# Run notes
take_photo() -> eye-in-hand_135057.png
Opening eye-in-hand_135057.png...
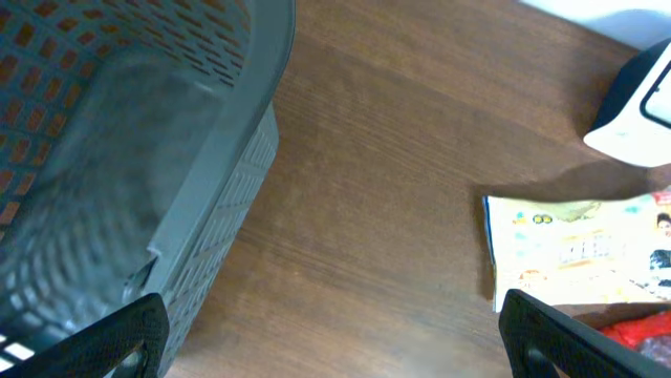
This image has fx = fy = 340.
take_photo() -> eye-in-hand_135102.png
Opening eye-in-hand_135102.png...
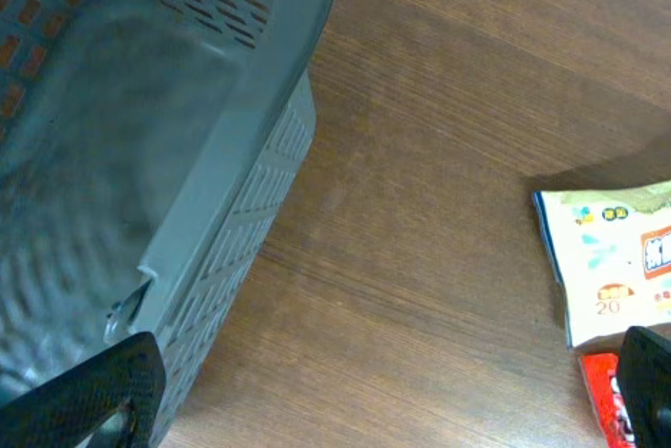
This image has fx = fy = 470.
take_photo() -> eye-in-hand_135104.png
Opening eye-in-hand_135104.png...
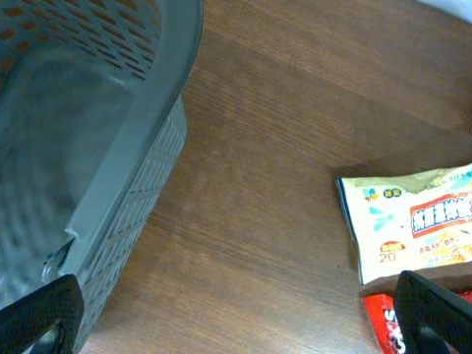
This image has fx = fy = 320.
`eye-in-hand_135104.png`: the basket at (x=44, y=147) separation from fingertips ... 39.8 centimetres
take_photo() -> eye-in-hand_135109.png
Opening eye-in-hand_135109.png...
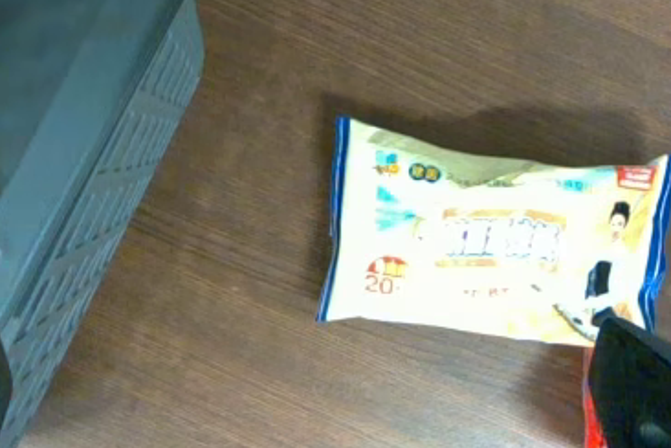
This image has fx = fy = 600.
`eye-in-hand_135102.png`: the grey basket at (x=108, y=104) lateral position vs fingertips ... Left 24.9 centimetres
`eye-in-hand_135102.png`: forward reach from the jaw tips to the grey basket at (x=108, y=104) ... 32.2 centimetres
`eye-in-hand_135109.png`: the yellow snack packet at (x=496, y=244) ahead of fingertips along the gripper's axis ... 24.5 centimetres
